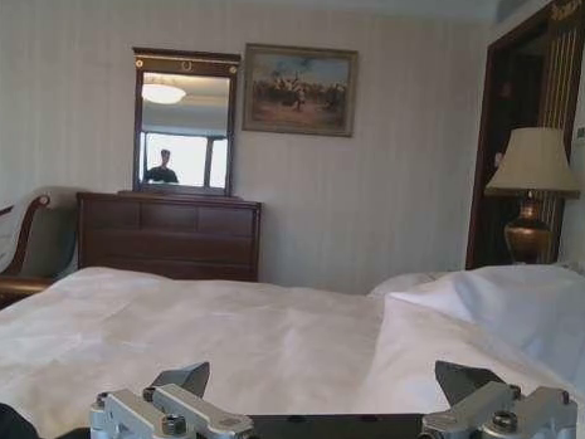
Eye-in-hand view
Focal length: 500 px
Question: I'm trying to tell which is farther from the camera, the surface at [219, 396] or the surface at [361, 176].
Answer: The farther one is the surface at [361, 176].

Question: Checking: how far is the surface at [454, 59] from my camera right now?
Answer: That's 3.66 m.

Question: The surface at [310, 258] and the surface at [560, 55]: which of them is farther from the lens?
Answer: The surface at [310, 258].

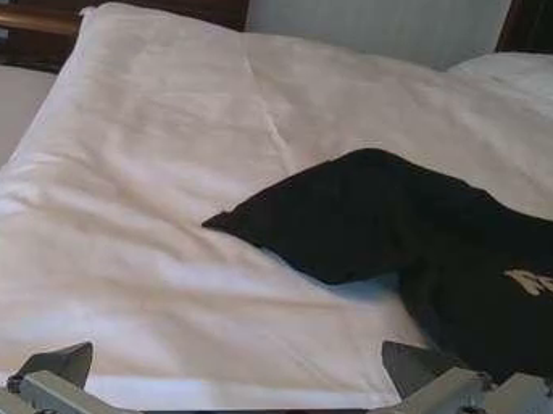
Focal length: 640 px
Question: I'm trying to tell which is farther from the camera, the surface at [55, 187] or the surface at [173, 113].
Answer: The farther one is the surface at [173, 113].

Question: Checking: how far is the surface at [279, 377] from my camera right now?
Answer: That's 0.40 m.

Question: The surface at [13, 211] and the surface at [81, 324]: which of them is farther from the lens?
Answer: The surface at [13, 211].

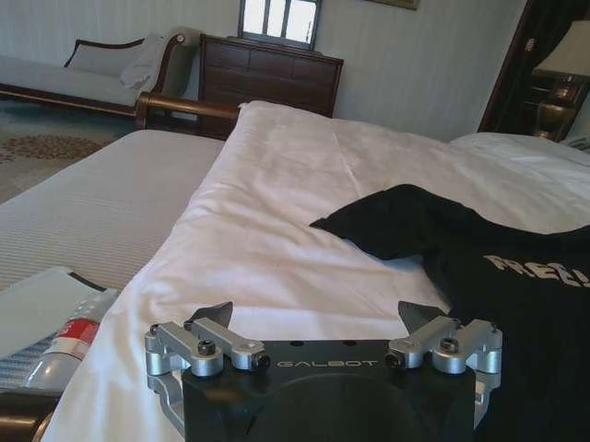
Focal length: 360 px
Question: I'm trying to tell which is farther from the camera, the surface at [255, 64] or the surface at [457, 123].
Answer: The farther one is the surface at [457, 123].

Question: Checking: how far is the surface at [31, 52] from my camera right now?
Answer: That's 3.26 m.

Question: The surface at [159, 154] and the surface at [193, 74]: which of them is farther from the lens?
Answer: The surface at [193, 74].

